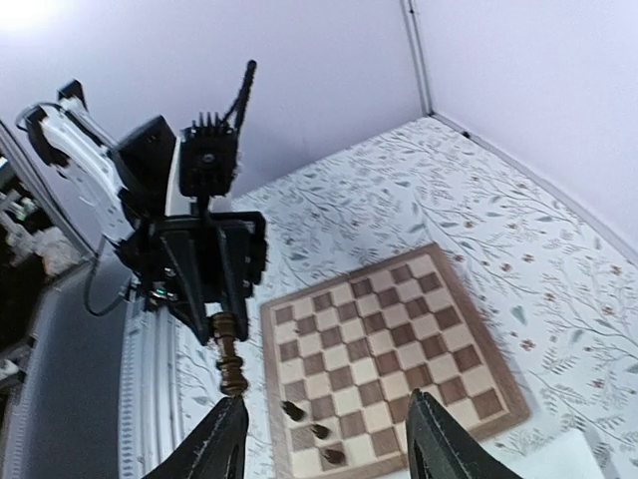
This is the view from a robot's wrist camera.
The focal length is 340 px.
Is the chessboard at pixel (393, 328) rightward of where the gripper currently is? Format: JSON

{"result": true}

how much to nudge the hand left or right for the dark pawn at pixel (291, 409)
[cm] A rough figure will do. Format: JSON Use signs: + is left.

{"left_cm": 3}

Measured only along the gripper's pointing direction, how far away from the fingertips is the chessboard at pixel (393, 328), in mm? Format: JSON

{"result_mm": 259}

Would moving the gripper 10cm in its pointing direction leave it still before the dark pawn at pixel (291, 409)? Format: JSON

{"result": true}

